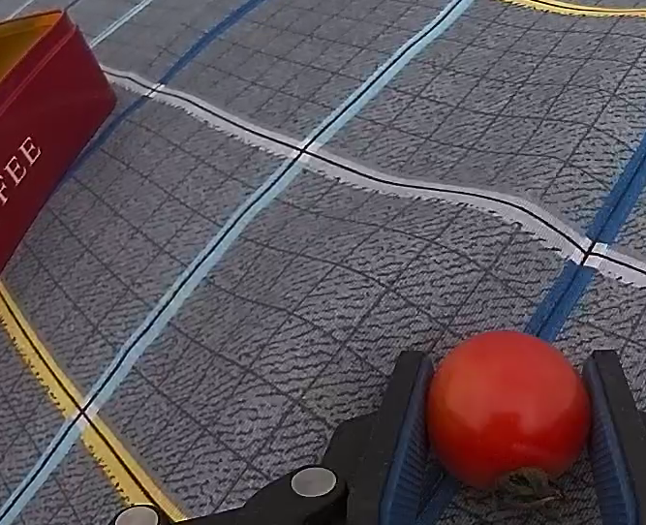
| camera depth of point column 276, row 399 | 14.6 centimeters. |
| red tomato-like fruit in view | Yes. |
